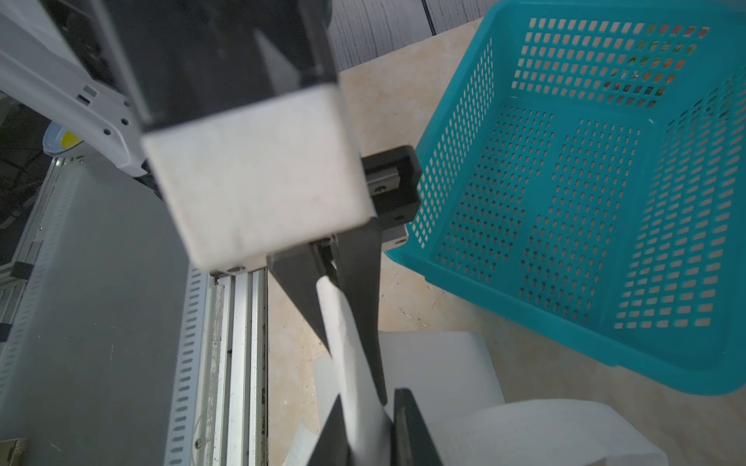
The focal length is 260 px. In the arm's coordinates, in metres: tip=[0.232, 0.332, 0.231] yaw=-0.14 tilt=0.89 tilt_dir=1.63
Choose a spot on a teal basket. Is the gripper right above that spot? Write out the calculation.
Teal basket: at (579, 224)
Spot straight below the gripper: (371, 398)
Error right in the picture ≈ 0.194 m
Error up in the picture ≈ 0.155 m
Picture right, in the arm's axes = (cos(yaw), sin(yaw)) = (cos(-0.14), sin(-0.14)) = (0.990, -0.140)
Picture up, in the arm's axes = (-sin(yaw), cos(yaw)) = (0.140, 0.990)
Move = error right * picture right + error up * picture up = 0.194 * (0.990, -0.140) + 0.155 * (0.140, 0.990) = (0.214, 0.126) m
Target = tip + move = (0.232, 0.332) + (0.214, 0.126) = (0.446, 0.458) m
Length of the move = sqrt(0.214^2 + 0.126^2) = 0.248 m
Lined up (within 0.02 m)? 0.248 >= 0.02, so no
